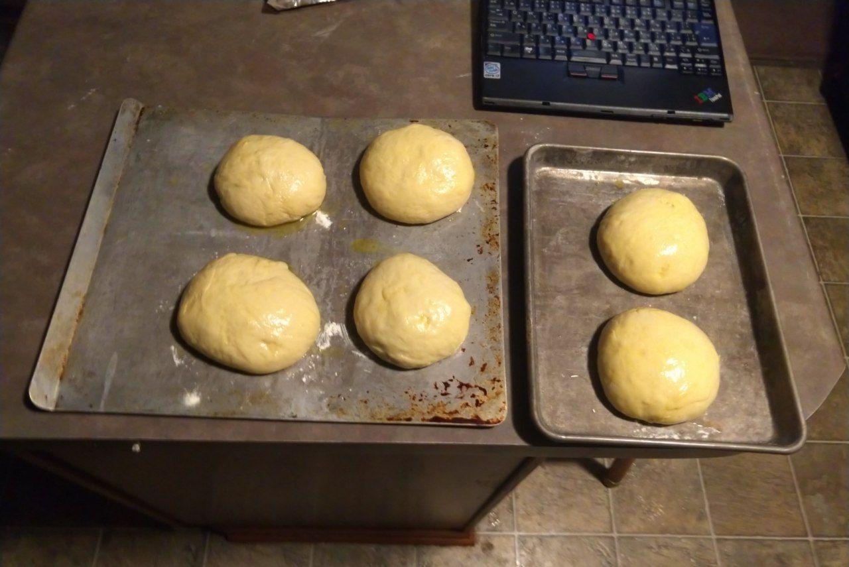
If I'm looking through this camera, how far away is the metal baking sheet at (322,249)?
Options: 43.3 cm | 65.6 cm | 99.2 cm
65.6 cm

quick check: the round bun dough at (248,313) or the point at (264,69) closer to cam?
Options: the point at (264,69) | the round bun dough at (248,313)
the round bun dough at (248,313)

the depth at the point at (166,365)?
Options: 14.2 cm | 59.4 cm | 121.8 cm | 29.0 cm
59.4 cm

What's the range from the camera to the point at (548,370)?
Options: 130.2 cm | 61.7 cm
61.7 cm

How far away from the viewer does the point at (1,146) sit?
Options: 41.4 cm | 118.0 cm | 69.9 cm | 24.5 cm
69.9 cm

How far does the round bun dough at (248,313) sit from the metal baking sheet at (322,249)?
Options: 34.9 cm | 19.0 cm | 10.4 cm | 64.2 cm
10.4 cm

